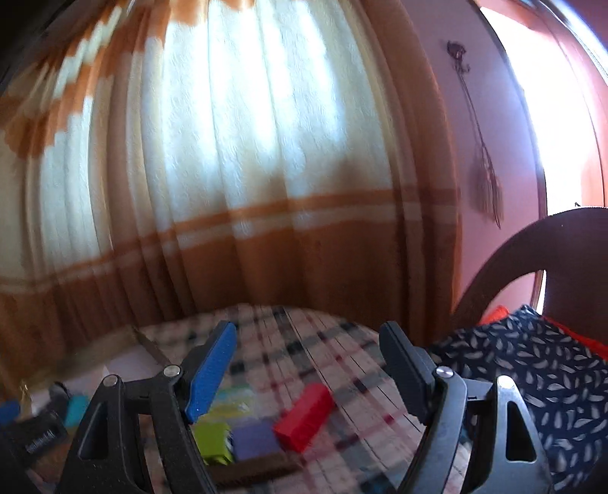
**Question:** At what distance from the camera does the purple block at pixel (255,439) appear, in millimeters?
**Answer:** 153 millimetres.

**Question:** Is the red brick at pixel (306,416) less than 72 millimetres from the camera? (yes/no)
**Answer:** No.

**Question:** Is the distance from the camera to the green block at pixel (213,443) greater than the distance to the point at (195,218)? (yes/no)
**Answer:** No.

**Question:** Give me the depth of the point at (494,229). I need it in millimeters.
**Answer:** 506 millimetres.

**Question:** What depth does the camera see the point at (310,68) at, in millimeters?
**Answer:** 412 millimetres.

